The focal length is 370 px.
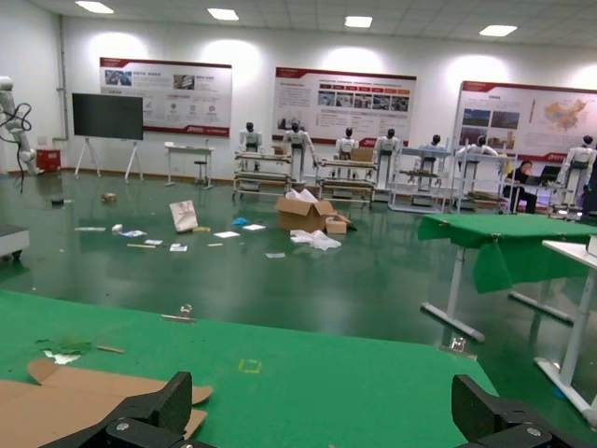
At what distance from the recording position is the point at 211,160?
281.15 inches

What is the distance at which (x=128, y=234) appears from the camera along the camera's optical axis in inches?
156.89

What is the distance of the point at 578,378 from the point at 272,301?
73.38 inches

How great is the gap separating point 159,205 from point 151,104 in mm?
2754

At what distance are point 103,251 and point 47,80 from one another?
509.2 cm

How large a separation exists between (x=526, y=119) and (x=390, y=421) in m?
6.993

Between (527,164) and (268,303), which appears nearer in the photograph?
(268,303)

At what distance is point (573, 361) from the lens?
1659 millimetres

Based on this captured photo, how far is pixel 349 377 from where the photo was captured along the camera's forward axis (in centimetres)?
64.4

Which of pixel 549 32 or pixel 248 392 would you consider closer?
pixel 248 392

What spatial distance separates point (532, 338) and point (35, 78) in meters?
8.133

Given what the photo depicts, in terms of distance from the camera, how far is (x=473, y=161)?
581.4cm

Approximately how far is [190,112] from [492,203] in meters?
5.579

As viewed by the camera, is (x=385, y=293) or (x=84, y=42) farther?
(x=84, y=42)

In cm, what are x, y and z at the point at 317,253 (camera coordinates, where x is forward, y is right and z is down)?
(381.4, 17.8, 28.1)

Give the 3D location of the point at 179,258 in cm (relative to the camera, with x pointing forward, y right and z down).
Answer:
(345.6, -114.4, 30.0)

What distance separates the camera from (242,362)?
670 mm

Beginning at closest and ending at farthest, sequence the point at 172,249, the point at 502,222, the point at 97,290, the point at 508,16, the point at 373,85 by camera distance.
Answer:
the point at 502,222 < the point at 97,290 < the point at 172,249 < the point at 508,16 < the point at 373,85

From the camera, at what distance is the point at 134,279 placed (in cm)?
293.4

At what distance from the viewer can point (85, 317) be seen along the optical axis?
78.5 cm

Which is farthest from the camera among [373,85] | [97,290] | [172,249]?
[373,85]

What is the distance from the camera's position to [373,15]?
18.289ft

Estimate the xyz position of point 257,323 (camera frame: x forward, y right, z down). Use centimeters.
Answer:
(241.7, -28.1, 64.1)
